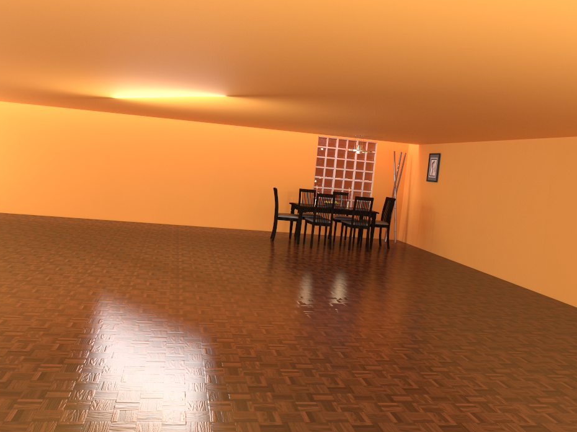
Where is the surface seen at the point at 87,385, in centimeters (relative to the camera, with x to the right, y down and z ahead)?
(-97, 82, 263)

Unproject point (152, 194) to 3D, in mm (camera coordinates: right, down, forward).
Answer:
(-2244, -349, 9064)

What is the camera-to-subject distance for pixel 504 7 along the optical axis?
1812 millimetres

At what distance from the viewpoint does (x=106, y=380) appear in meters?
2.70

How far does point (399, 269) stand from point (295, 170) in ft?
10.7

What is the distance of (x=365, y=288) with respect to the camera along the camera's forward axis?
5495mm

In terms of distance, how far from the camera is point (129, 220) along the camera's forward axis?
9.03m

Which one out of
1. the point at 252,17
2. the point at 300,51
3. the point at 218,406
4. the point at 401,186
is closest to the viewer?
the point at 252,17

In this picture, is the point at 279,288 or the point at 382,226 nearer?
the point at 279,288

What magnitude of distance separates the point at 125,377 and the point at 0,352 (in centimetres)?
75

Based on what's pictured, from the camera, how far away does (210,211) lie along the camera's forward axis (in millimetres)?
9282

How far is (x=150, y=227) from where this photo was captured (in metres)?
8.60

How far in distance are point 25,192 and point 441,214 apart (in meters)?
6.53

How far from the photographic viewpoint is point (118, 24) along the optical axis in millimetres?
2528

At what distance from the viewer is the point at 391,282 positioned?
19.5 ft

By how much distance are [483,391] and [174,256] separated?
13.2 feet

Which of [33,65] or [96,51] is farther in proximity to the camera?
[33,65]

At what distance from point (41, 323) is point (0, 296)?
29.5 inches

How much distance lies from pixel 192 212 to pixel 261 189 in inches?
48.8

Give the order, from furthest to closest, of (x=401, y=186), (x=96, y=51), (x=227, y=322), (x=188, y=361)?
1. (x=401, y=186)
2. (x=227, y=322)
3. (x=96, y=51)
4. (x=188, y=361)

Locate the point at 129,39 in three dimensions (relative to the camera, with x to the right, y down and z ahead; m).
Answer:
(-0.82, -0.92, 2.84)

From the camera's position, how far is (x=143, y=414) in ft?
7.84

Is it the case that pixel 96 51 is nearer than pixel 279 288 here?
Yes
